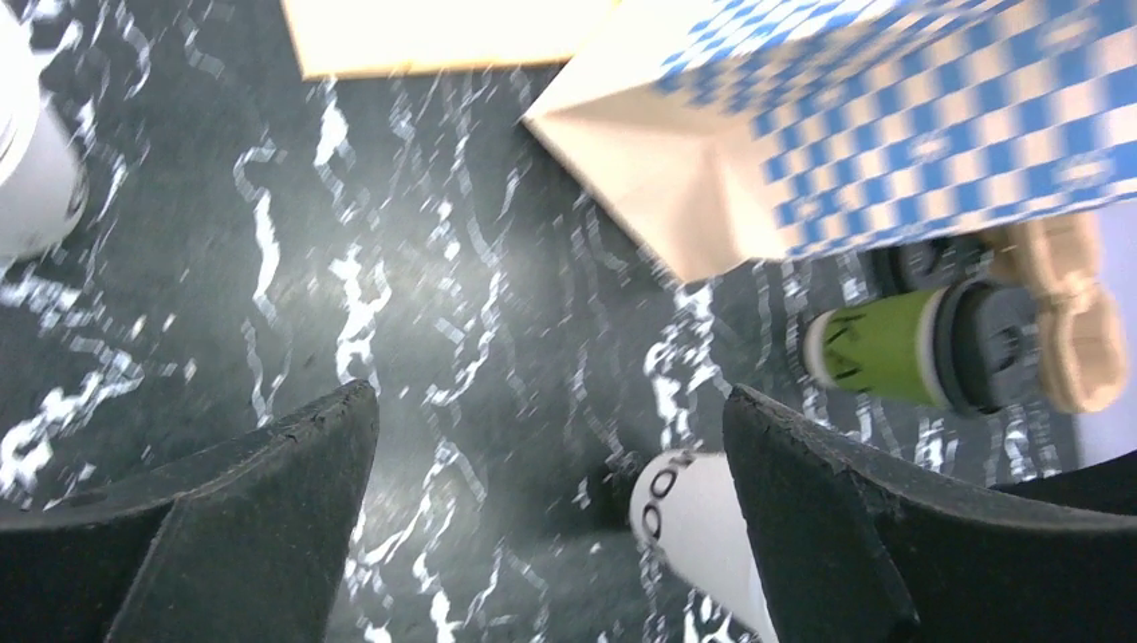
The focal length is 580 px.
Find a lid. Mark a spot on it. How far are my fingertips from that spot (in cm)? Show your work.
Where the fingertips would meet: at (548, 396), depth ≈ 14.9 cm
Lid: at (988, 314), depth ≈ 33.4 cm
Ahead = object depth - fingertip depth = 33.4 - 14.9 = 18.5 cm
Right of the fingertips ≈ 25.3 cm
Down from the fingertips ≈ -2.5 cm
Straight-line distance = √(ahead² + right² + down²) = √(18.5² + 25.3² + (-2.5)²) = 31.4 cm
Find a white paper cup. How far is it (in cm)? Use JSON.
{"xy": [684, 515], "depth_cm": 29.3}
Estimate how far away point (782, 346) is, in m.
0.428
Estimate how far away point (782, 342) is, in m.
0.428
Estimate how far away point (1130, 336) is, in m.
0.600
